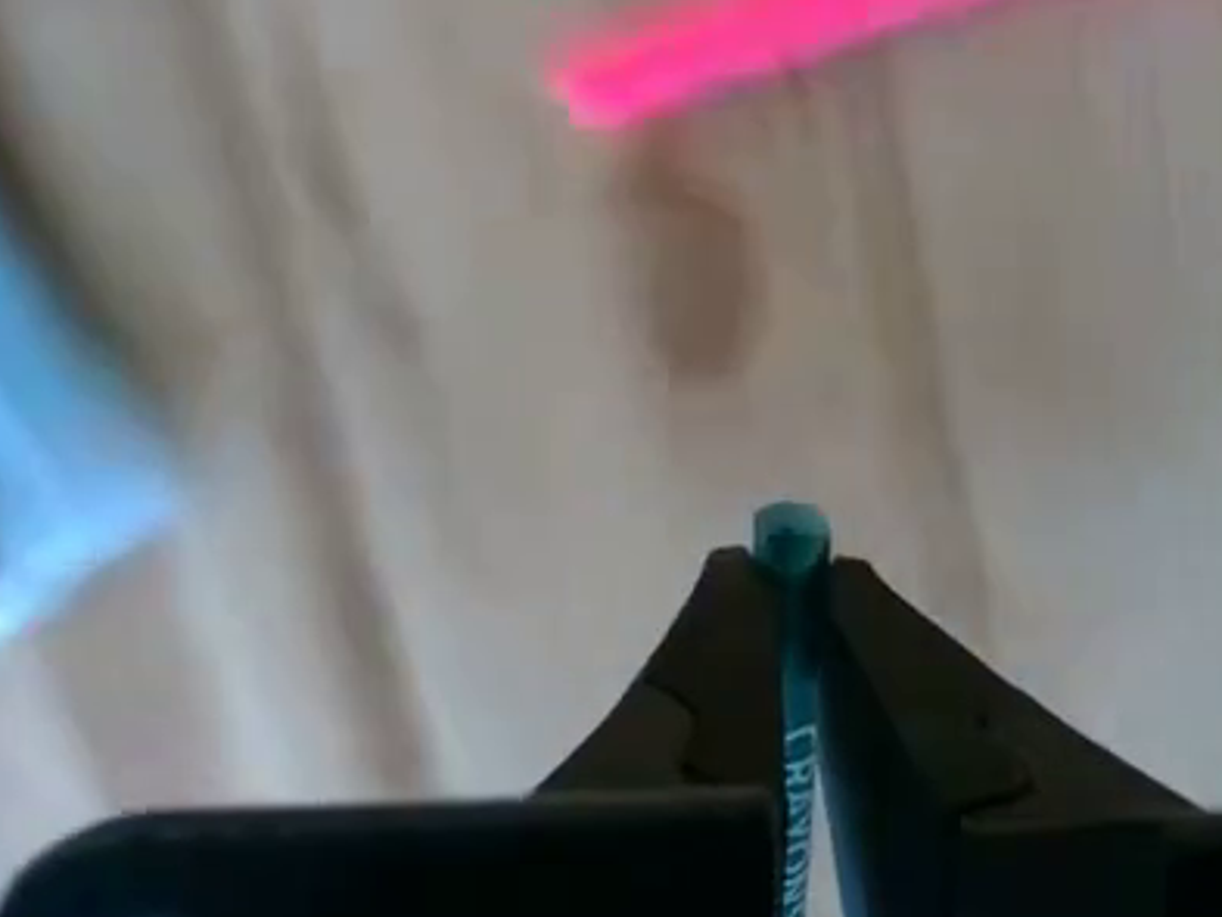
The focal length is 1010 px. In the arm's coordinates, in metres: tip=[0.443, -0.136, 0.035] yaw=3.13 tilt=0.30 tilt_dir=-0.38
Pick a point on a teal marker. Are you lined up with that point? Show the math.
Teal marker: at (775, 551)
Where the gripper would land: (855, 542)
Gap right in the image ≈ -0.002 m
Gap up in the image ≈ 0.011 m
Image right, in the arm's axes = (cos(yaw), sin(yaw)) = (cos(3.13), sin(3.13)) = (-1.000, 0.012)
Image up, in the arm's axes = (-sin(yaw), cos(yaw)) = (-0.012, -1.000)
Move = gap right × image right + gap up × image up = -0.002 × (-1.000, 0.012) + 0.011 × (-0.012, -1.000) = (0.002, -0.011) m
Goal = tip + move = (0.443, -0.136) + (0.002, -0.011) = (0.445, -0.147) m
Length of the move = √(0.002² + (-0.011)²) = 0.011 m
Lined up (within 0.02 m)? 0.011 < 0.02, so yes
